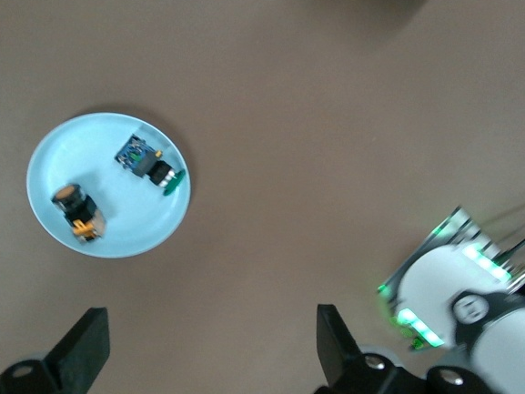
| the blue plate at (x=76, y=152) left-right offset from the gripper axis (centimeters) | 18 to the left |
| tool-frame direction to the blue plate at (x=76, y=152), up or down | up |
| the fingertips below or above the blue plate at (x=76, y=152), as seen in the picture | below |
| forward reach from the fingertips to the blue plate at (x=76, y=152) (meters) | 0.25 |
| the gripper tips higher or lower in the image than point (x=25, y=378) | higher |
